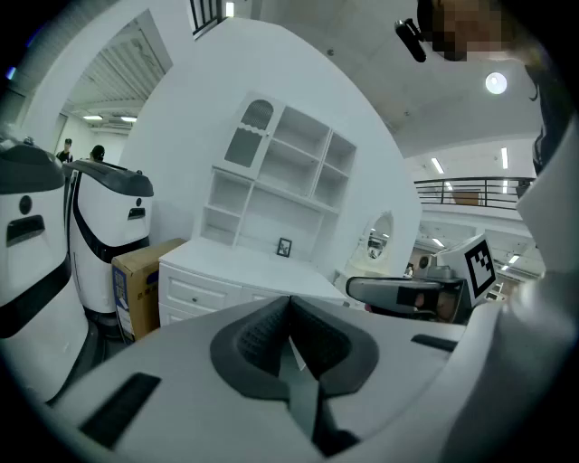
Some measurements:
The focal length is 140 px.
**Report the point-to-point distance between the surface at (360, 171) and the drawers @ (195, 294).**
184.6 cm

